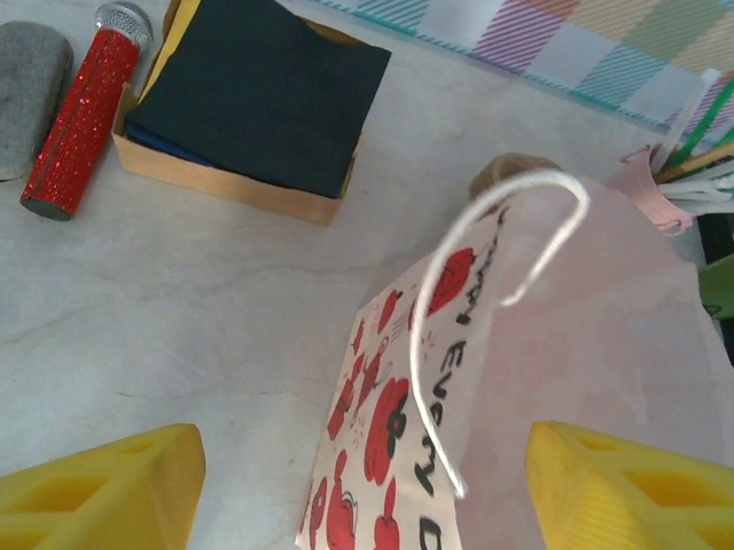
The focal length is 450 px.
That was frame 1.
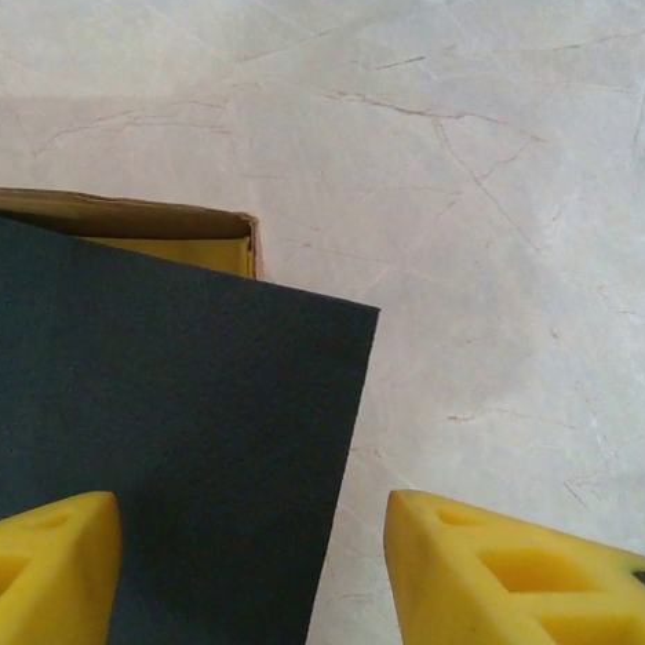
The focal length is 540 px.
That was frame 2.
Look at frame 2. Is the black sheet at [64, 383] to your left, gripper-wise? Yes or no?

Yes

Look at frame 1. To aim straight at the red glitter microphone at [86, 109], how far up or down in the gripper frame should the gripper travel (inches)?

Go 1.3 in up.

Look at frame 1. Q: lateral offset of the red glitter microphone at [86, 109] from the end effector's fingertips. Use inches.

Around 9.5 in to the left.

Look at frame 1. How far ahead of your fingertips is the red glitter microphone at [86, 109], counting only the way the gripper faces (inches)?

Something like 13.8 in.

